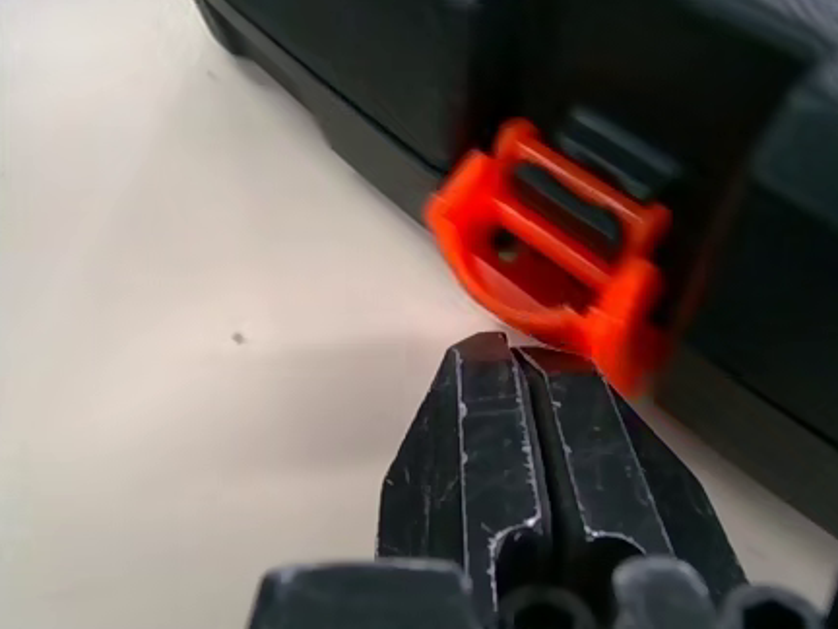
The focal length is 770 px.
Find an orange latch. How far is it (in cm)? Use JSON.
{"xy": [573, 292], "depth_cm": 9.8}
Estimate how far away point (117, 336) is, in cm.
13.5
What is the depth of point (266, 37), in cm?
13.0
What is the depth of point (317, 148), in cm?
15.8
